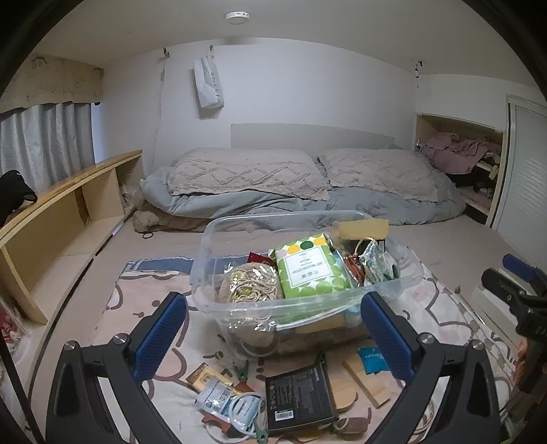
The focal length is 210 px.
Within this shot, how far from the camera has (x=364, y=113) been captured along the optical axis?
114.8cm

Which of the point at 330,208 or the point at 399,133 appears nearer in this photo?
the point at 330,208

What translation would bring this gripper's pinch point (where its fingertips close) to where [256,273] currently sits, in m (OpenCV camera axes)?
(-0.024, 0.032, 0.218)

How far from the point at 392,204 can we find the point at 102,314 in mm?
1198

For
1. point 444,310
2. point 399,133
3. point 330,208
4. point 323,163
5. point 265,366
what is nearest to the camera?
point 265,366

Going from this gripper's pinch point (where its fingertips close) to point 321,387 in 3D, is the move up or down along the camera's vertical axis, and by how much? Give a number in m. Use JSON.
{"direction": "down", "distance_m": 0.188}

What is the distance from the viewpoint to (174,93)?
901 mm

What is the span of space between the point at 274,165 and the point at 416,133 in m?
1.301

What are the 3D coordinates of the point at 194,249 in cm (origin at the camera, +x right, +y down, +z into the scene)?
(-27.6, 5.4, 71.1)

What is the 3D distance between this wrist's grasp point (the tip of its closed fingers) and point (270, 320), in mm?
197

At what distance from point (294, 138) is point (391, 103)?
0.829 m

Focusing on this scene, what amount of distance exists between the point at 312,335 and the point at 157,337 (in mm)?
329

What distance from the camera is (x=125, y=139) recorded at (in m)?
0.957

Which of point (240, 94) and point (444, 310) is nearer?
point (444, 310)

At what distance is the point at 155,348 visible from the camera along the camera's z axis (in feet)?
0.232

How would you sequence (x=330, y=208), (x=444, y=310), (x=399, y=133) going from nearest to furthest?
(x=444, y=310) → (x=330, y=208) → (x=399, y=133)

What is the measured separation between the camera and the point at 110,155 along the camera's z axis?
3.195 ft

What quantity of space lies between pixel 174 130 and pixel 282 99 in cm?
65.3

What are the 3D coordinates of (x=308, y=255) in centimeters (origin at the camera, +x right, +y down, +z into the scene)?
(6.6, 3.8, 37.0)

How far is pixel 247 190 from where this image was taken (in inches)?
31.91

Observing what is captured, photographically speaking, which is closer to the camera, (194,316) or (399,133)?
(194,316)

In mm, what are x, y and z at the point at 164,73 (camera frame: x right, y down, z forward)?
(-610, -920, 821)

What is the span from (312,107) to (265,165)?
1.938ft

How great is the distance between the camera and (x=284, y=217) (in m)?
0.473

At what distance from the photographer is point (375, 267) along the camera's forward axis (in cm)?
32.7

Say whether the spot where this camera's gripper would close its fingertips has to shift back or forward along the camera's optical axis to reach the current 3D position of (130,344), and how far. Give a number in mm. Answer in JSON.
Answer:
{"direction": "back", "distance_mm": 69}

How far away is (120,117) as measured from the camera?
87.5 centimetres
